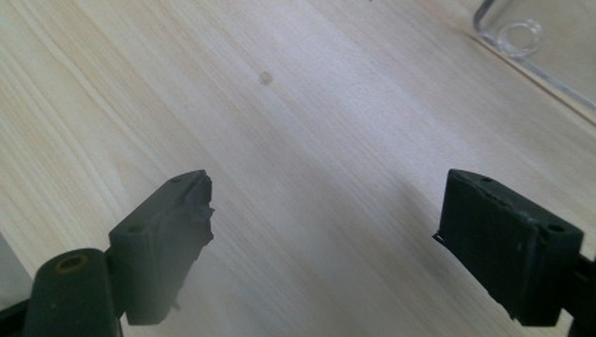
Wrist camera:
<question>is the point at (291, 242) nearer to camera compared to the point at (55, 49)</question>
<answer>yes</answer>
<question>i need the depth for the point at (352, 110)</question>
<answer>13.2 centimetres</answer>
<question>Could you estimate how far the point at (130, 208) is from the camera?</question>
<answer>14.5 centimetres</answer>
